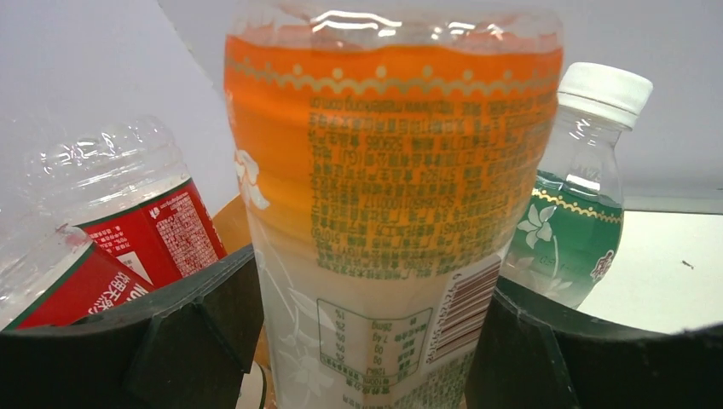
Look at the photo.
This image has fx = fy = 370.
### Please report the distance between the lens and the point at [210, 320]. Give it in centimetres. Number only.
9.3

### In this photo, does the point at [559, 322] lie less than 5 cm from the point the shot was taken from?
no

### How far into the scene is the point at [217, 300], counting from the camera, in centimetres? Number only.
9.8

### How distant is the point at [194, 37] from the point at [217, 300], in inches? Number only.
16.8

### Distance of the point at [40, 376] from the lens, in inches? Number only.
1.9

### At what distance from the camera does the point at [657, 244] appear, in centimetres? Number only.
43.6

